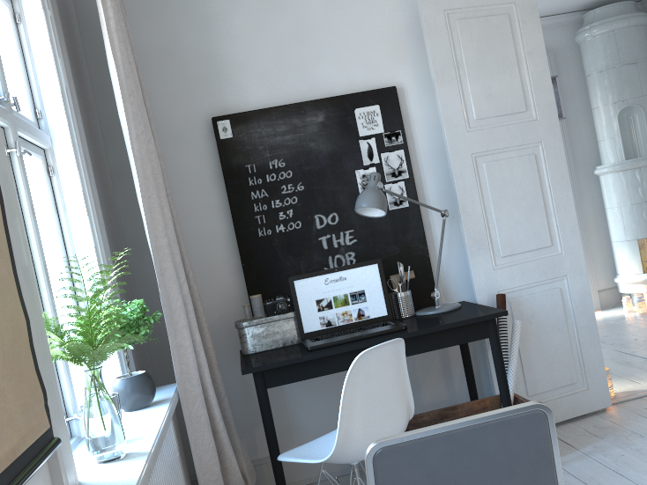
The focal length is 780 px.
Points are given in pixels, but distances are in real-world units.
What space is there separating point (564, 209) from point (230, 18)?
1.98 m

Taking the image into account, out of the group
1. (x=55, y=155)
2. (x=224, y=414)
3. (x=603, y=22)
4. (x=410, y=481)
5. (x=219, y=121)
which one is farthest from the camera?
(x=603, y=22)

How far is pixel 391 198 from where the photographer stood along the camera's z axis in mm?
4005

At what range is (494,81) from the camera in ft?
13.1

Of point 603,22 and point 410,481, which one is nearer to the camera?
point 410,481

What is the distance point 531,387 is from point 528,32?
1.86 metres

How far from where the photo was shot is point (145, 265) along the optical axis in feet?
12.9

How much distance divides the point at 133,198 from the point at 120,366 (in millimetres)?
1135

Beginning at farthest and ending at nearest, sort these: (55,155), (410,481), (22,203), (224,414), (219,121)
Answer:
(219,121) → (224,414) → (55,155) → (22,203) → (410,481)

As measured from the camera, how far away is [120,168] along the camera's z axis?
12.8 feet

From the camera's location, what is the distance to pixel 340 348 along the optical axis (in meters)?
3.24

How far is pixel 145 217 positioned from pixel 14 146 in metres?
0.64

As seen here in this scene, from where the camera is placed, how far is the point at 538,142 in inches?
160

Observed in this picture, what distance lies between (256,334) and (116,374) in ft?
2.51

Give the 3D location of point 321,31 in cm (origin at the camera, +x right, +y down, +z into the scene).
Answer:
(-1, -108, 403)

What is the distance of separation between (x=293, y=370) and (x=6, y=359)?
181 centimetres

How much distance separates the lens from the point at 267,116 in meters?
3.94

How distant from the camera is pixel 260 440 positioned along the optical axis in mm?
3974

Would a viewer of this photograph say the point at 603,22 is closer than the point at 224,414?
No

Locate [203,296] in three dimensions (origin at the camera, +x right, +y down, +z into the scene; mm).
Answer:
(-601, 270, 3949)

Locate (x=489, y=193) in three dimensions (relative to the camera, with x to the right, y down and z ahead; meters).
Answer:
(0.85, -0.25, 3.97)

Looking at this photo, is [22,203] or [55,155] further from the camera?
[55,155]

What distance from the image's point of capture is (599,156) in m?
7.24
